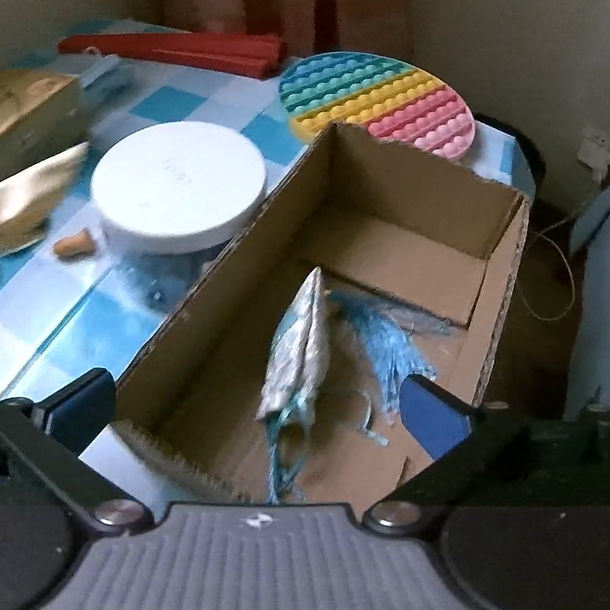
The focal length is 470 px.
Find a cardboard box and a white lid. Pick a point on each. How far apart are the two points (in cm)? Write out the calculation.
Cardboard box: pixel (406, 224), depth ≈ 30.5 cm
White lid: pixel (175, 187), depth ≈ 23.8 cm
Gap in the image plane ≈ 14.2 cm
Depth gap = 30.5 - 23.8 = 6.7 cm
Distance = √(gap in the image plane² + depth gap²) = √(14.2² + 6.7²) = 15.7 cm
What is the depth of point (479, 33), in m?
0.884
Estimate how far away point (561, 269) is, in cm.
96.3
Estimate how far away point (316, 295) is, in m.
0.226
